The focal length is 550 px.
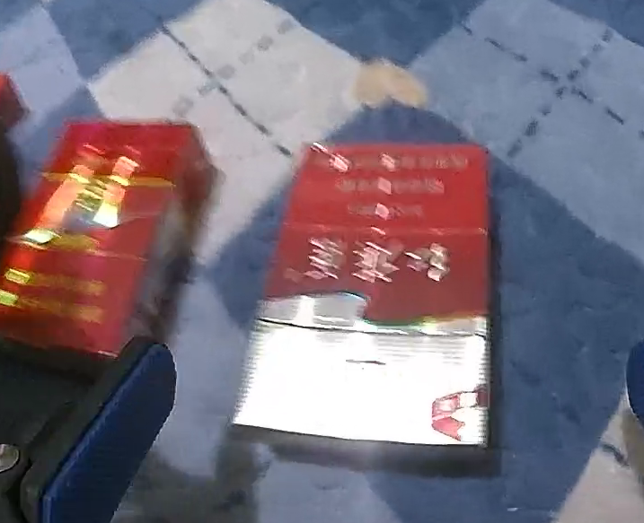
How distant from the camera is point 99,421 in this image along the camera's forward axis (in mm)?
82

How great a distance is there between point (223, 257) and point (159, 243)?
0.02m

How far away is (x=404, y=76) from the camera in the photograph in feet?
0.61

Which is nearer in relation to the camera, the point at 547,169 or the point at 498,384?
the point at 498,384

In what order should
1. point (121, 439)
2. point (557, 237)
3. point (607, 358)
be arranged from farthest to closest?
point (557, 237) → point (607, 358) → point (121, 439)

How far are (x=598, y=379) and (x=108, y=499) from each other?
106mm

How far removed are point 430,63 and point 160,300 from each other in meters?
0.12

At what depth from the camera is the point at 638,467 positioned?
4.10 inches

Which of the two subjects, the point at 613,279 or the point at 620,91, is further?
the point at 620,91

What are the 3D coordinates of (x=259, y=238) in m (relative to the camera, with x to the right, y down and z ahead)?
(-0.018, -0.006, 0.156)

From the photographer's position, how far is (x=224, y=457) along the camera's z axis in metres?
0.12

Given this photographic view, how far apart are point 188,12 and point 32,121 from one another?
0.289 feet

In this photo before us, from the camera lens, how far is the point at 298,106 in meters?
0.18

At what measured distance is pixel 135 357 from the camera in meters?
0.10

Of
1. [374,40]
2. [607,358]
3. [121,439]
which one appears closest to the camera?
[121,439]

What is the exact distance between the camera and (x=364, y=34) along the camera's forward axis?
203mm

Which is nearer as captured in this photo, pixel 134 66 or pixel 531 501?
pixel 531 501

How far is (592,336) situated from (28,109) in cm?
22.9

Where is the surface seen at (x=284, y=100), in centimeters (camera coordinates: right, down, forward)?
(-1.4, -5.6, 18.7)

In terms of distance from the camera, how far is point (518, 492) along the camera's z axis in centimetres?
10.7

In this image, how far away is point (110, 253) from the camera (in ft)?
0.45

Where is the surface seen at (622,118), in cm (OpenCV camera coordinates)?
(9.8, -4.5, 15.8)

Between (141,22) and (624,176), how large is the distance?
8.59 inches
